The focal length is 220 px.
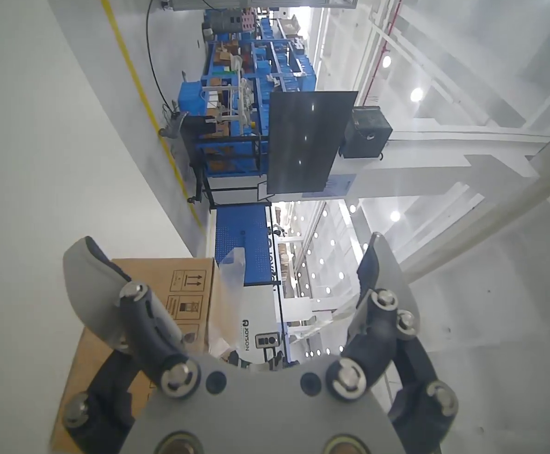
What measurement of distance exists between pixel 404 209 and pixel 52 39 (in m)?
5.578

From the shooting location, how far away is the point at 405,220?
4871 mm

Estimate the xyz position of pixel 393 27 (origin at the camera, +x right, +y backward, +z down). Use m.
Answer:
(2.419, -4.311, -4.044)

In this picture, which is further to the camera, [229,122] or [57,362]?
[229,122]

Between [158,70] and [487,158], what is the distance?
477.8 centimetres

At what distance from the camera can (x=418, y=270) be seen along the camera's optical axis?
5055 mm

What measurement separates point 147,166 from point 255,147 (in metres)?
1.265

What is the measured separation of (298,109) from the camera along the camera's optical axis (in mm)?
2081

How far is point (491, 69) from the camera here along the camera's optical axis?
3262 mm

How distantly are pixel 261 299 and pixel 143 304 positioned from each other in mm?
3285

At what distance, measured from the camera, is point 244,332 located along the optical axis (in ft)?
9.625

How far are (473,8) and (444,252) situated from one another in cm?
429.5

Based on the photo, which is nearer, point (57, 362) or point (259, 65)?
point (57, 362)

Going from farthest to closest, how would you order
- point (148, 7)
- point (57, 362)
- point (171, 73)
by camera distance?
point (171, 73)
point (148, 7)
point (57, 362)

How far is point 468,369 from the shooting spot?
157.49 inches

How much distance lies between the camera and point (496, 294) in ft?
12.690

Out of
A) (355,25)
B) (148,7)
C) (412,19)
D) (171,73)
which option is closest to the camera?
(148,7)

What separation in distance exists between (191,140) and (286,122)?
3.540 ft

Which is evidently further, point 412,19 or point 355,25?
point 355,25

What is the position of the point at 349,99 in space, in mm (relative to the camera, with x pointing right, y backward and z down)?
(683, -2011, -1158)

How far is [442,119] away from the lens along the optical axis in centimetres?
397.4

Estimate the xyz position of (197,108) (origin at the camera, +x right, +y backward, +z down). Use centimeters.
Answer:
(-92.3, -256.0, -141.5)

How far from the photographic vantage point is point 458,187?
400.4cm
